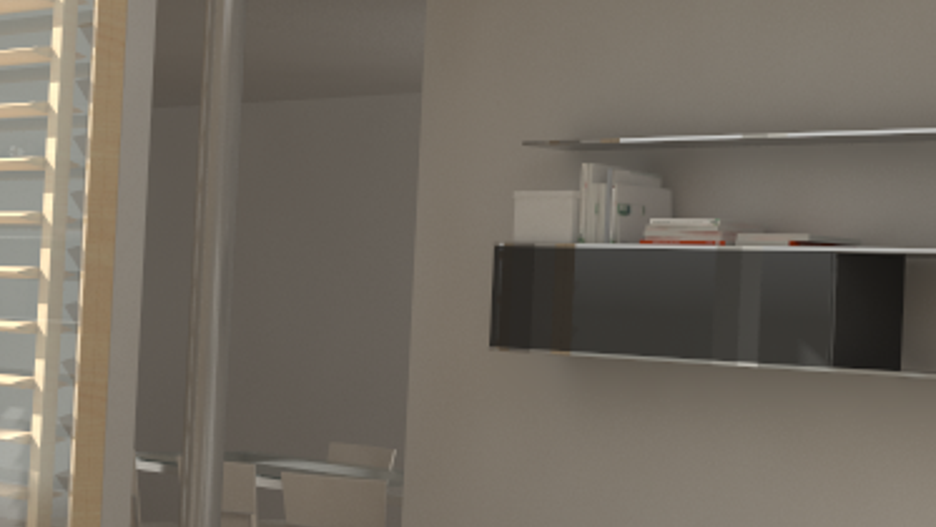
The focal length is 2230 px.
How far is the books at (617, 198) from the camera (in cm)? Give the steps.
Edges: (597, 163), (597, 243)
Real span: about 22.7 cm
Span in pixels = 243 - 163 = 80 px
Distance from the camera = focal length * real span / span in pixels = 2230 * 22.7 / 80 = 632.8 cm
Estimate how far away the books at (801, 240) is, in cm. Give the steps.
Edges: (732, 242), (855, 242)
Real span: about 32.2 cm
Span in pixels = 855 - 732 = 123 px
Distance from the camera = focal length * real span / span in pixels = 2230 * 32.2 / 123 = 583.8 cm
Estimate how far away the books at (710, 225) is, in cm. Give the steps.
Edges: (646, 233), (774, 226)
Real span: about 34.7 cm
Span in pixels = sqrt((774 - 646)^2 + (233 - 226)^2) = 128 px
Distance from the camera = focal length * real span / span in pixels = 2230 * 34.7 / 128 = 604.5 cm
